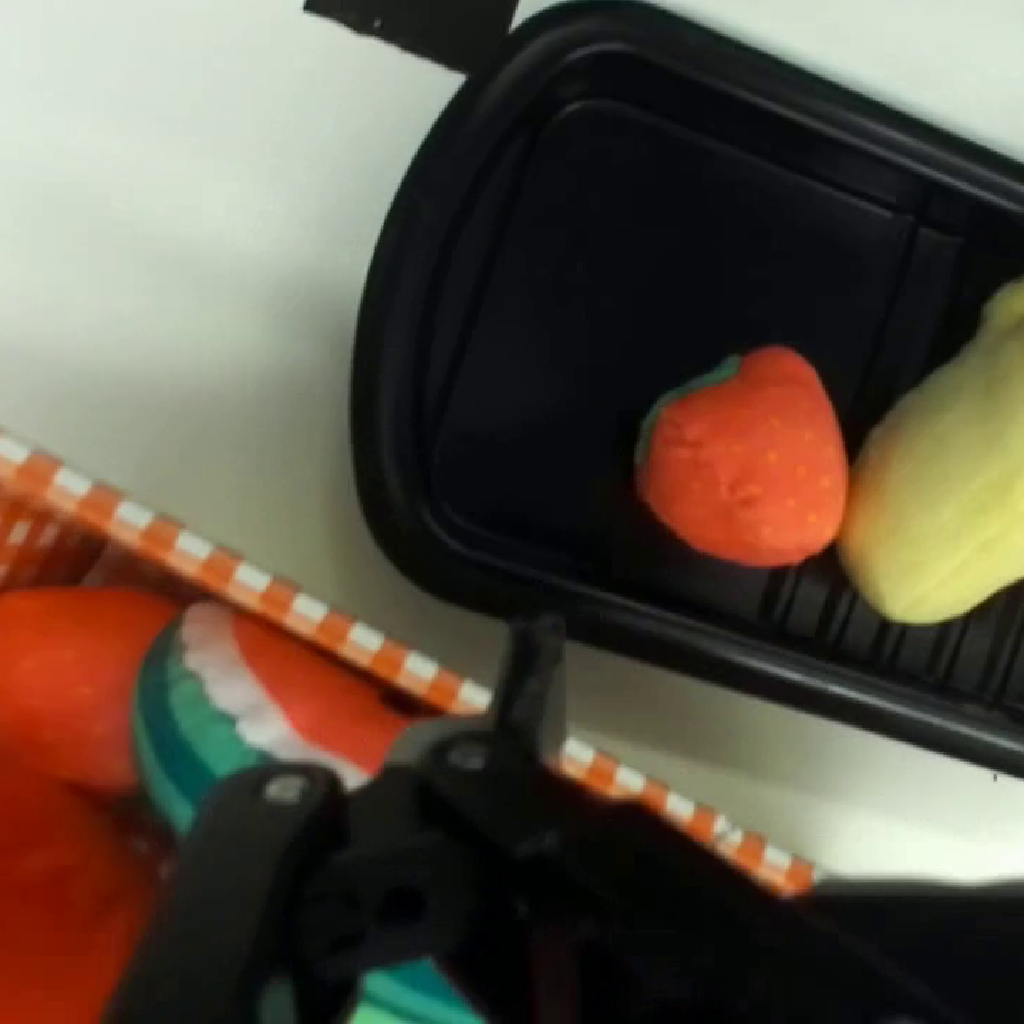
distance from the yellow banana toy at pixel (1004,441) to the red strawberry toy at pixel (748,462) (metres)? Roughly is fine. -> 0.06
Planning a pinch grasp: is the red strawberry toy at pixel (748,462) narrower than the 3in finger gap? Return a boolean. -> True
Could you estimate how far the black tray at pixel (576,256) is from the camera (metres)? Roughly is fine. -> 0.28
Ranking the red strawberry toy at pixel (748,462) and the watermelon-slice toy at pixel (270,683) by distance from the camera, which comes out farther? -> red strawberry toy
